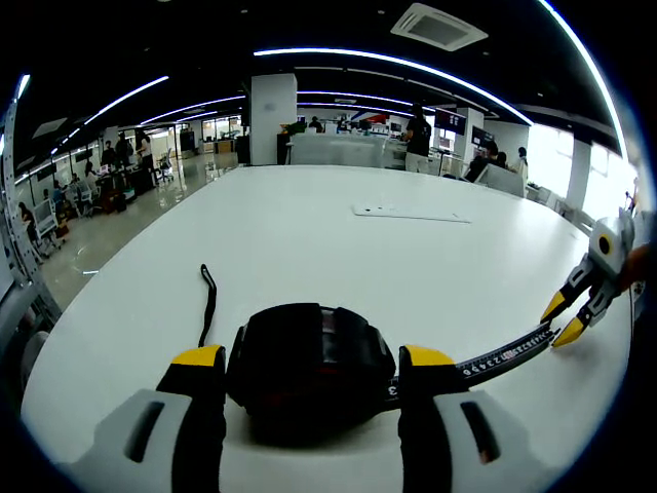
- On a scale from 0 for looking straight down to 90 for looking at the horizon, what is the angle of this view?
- Roughly 60°
